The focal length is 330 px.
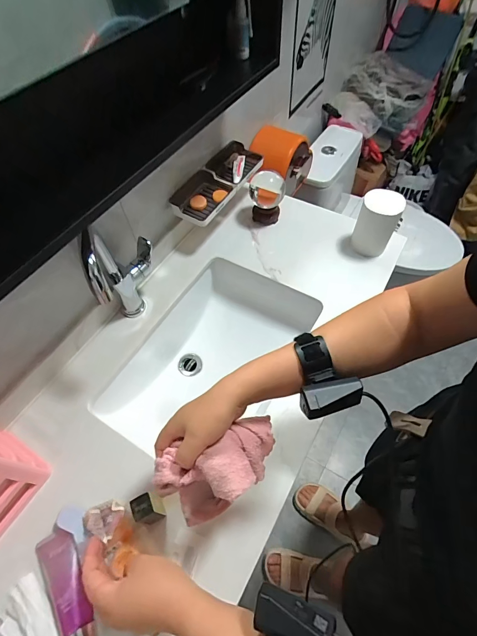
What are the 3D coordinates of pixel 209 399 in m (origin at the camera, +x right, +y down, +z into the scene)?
(-0.034, 0.095, 0.388)

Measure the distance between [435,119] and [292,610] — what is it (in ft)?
6.378

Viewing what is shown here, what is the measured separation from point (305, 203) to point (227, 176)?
0.214m

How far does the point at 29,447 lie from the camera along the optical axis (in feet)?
1.920

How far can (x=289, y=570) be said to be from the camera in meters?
1.088

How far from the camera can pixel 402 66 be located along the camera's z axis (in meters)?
1.293

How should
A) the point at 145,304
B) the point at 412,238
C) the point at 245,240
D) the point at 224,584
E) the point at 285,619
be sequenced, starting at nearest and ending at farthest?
1. the point at 285,619
2. the point at 224,584
3. the point at 145,304
4. the point at 245,240
5. the point at 412,238

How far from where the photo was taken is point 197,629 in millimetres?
337

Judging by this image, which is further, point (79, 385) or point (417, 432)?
point (79, 385)

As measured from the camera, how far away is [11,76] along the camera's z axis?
1.419m

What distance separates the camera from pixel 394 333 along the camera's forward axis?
381 mm

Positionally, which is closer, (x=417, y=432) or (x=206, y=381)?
(x=417, y=432)

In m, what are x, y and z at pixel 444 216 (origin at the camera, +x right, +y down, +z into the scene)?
(0.980, -0.484, 1.591)

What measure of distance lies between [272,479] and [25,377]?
48.5 cm

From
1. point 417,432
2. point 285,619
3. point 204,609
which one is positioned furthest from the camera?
point 417,432

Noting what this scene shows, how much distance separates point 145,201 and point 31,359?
1.319ft

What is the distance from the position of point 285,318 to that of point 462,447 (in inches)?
20.78

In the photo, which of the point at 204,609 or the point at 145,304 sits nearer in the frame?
the point at 204,609

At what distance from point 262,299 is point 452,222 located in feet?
3.307

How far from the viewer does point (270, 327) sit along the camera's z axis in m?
0.872

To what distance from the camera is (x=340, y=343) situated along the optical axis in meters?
0.399

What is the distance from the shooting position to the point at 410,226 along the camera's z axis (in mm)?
1426

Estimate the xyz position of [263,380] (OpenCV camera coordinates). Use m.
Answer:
(0.029, 0.073, 0.388)
